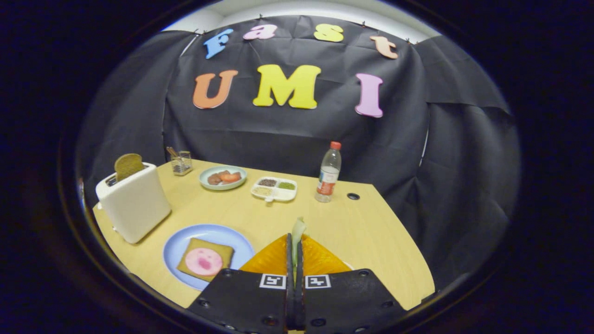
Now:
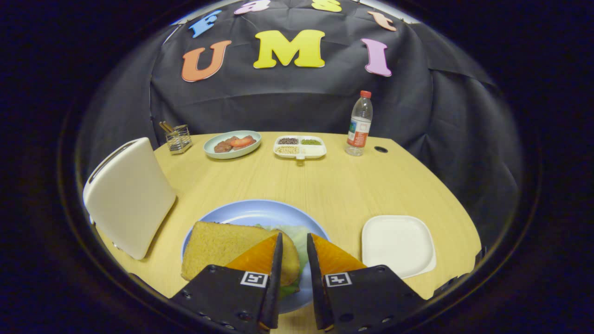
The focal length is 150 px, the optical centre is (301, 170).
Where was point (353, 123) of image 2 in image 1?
[321, 173]
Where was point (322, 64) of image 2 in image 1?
[314, 105]
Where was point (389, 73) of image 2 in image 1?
[380, 113]
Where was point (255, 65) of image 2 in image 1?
[254, 102]
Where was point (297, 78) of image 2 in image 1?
[290, 119]
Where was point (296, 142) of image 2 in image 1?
[274, 184]
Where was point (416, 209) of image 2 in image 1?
[358, 257]
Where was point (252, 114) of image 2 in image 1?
[247, 150]
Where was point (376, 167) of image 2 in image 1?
[338, 214]
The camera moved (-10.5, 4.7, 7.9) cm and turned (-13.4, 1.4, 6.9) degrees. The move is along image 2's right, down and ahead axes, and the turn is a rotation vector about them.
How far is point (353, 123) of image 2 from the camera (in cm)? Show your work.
Same point in image 1: (321, 173)
Lens distortion: too large to triangulate
Depth by eye ≈ 41.8 cm
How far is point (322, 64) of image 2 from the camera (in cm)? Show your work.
Same point in image 1: (314, 105)
Lens distortion: too large to triangulate
Depth by eye ≈ 55.2 cm
